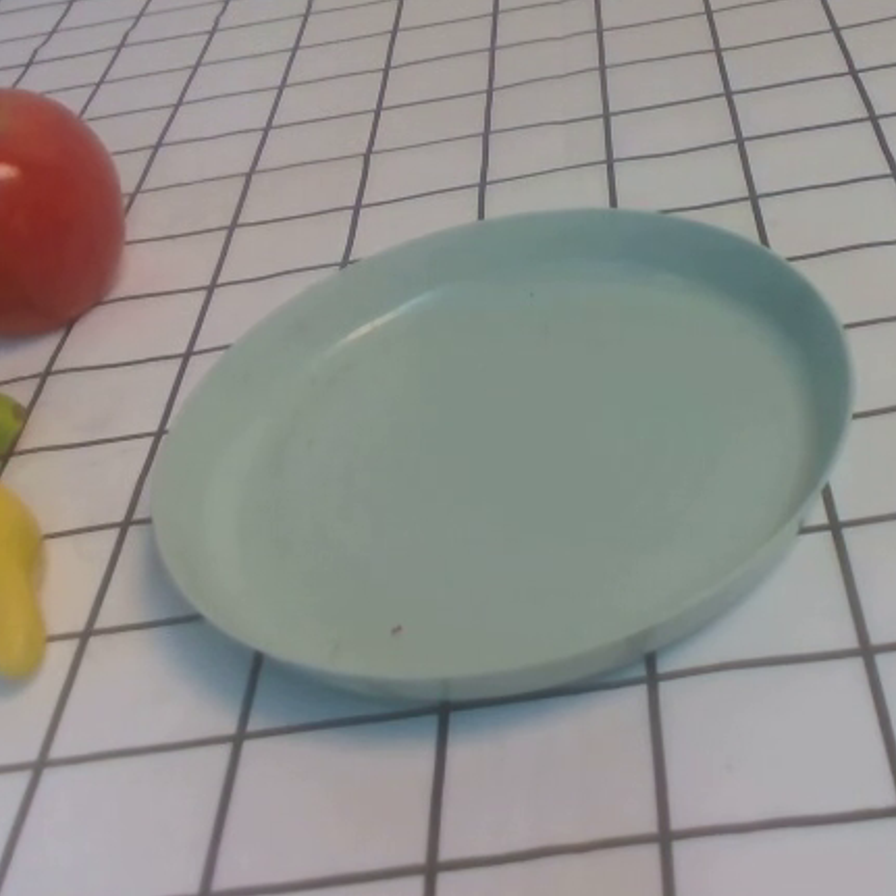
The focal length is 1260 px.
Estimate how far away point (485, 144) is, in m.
0.522
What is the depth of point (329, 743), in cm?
31.0
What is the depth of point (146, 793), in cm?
30.7
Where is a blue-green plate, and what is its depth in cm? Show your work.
Location: (269, 591)
Endpoints: (157, 534), (851, 380)
Span in the image = √((851 − 157)² + (534 − 380)²) = 711 px
Real span ≈ 19.6 cm
Depth = focal length × real span / span in the image = 1260 × 19.6 / 711 = 34.7 cm
